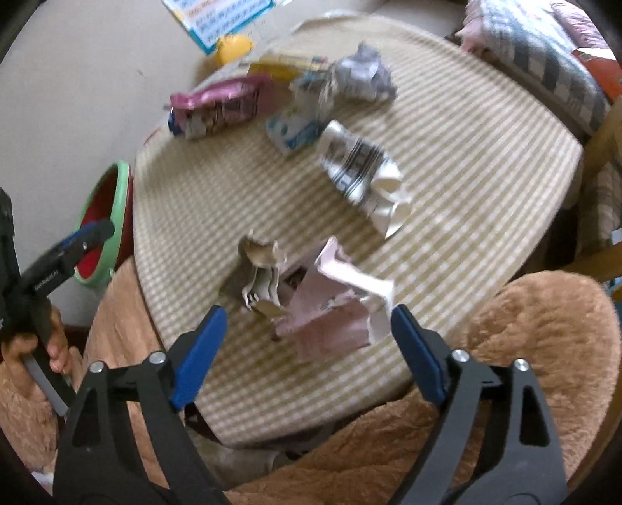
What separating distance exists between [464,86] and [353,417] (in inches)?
14.22

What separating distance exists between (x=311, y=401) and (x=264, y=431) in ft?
0.19

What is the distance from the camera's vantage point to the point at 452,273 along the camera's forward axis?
0.15m

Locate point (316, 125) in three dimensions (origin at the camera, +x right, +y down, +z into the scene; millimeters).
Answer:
(6, -117, 216)

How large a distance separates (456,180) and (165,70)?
30.65 inches

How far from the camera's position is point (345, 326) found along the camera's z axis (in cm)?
13.0

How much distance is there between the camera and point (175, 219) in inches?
10.19

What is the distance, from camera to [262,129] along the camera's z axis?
257 mm

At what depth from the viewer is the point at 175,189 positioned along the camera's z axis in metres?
0.28

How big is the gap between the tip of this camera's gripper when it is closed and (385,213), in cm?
8.1

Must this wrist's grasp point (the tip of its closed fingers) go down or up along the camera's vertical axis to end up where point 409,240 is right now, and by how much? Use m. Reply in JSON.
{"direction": "up", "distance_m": 0.039}

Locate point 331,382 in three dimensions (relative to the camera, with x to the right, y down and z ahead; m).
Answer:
(0.016, 0.105, 0.158)

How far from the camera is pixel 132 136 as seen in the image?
1.650 ft

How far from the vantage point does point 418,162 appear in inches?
7.47

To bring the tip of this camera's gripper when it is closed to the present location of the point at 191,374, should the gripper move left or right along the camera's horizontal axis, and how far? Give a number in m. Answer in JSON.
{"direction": "left", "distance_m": 0.043}

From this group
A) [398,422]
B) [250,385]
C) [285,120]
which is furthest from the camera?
[285,120]

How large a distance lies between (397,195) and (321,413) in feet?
0.58

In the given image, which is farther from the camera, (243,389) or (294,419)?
(243,389)

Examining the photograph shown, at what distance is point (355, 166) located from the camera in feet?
0.59

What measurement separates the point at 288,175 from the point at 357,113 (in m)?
0.10

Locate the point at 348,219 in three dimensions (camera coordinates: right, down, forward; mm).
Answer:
(31, -20, 193)

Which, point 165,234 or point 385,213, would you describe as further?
point 165,234

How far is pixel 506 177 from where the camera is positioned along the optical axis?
15.7 centimetres

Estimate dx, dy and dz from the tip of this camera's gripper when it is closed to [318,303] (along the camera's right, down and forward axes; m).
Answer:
(0.004, -0.004, 0.001)

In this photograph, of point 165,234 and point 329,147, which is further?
point 165,234

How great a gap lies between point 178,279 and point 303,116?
0.21 meters

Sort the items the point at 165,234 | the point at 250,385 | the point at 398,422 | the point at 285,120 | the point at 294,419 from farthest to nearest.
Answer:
the point at 165,234, the point at 285,120, the point at 250,385, the point at 294,419, the point at 398,422
